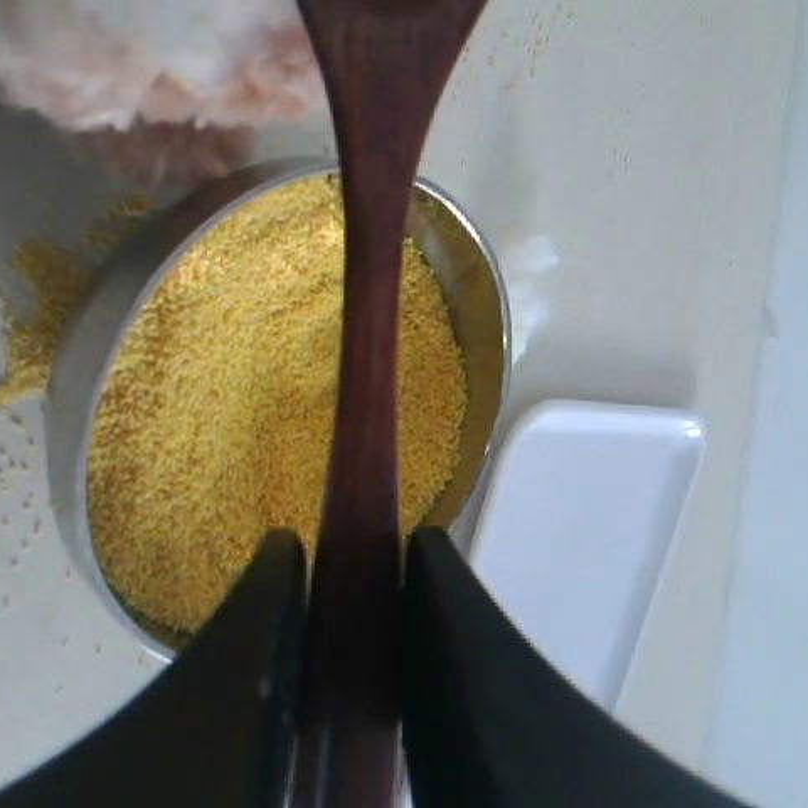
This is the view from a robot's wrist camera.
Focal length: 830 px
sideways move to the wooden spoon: right 0.004 meters
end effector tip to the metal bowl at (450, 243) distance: 0.141 meters
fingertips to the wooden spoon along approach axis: 0.011 meters
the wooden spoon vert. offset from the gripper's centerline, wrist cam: up 0.073 meters
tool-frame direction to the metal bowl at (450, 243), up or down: up
